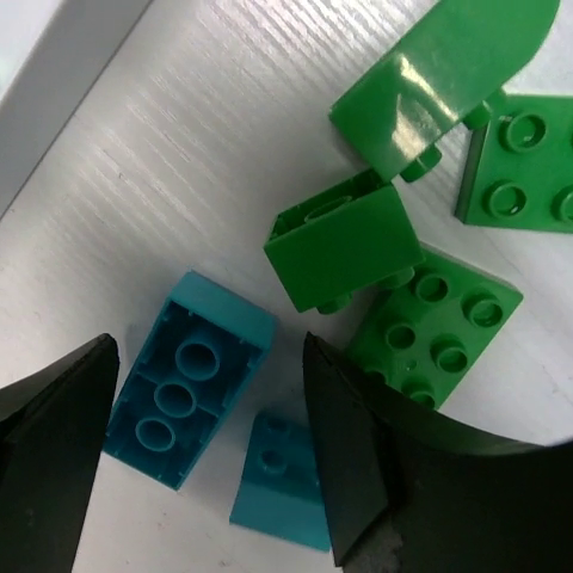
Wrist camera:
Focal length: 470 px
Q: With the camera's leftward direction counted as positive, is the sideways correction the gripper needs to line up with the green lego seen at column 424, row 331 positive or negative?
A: Negative.
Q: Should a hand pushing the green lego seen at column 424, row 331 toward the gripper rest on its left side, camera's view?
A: No.
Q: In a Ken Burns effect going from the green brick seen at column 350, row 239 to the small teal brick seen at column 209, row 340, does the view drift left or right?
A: Left.
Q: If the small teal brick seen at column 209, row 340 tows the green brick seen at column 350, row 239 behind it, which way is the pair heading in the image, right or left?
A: Left.
